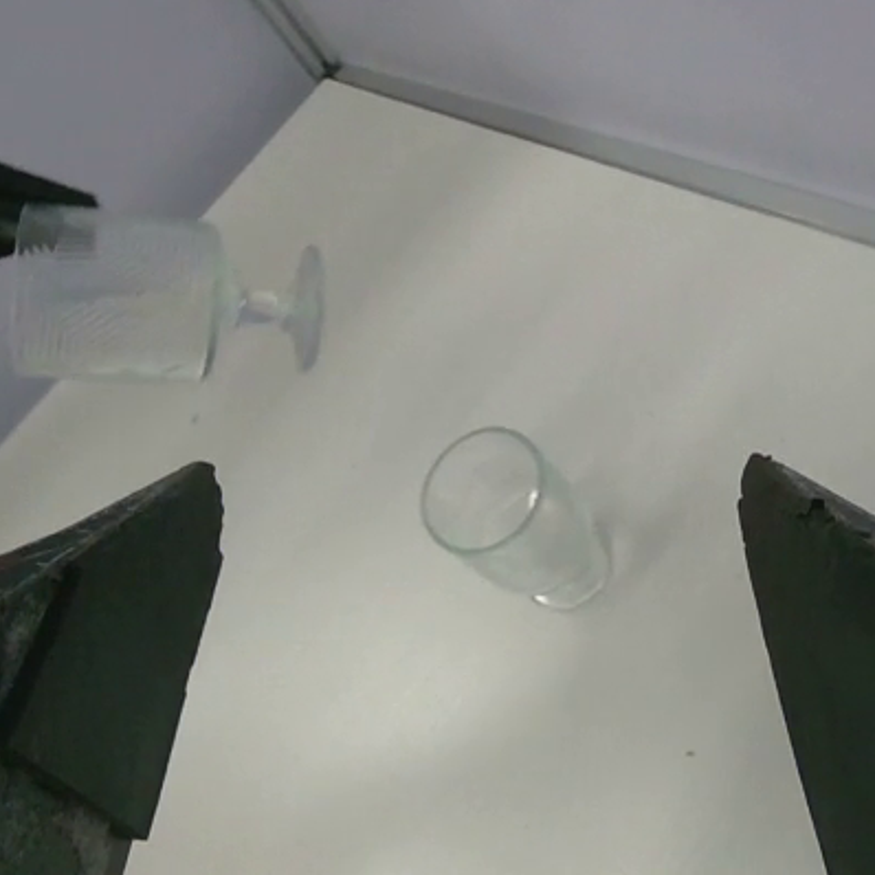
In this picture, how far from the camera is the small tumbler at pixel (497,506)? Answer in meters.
It's roughly 0.461 meters from the lens.
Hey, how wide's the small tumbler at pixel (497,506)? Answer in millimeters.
It's about 62 millimeters across.
